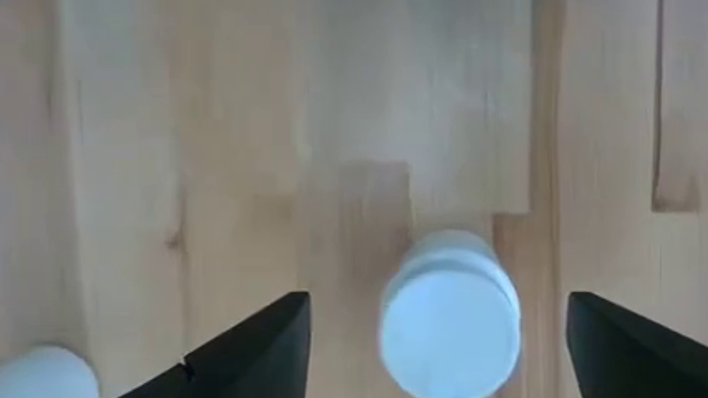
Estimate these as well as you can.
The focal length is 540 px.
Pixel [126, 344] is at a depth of 0.224 m.
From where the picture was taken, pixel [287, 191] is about 0.209 m away.
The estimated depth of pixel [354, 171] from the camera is 0.204 m.
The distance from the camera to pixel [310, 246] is 0.209 m.
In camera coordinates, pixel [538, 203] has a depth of 0.193 m.
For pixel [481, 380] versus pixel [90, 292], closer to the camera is pixel [481, 380].
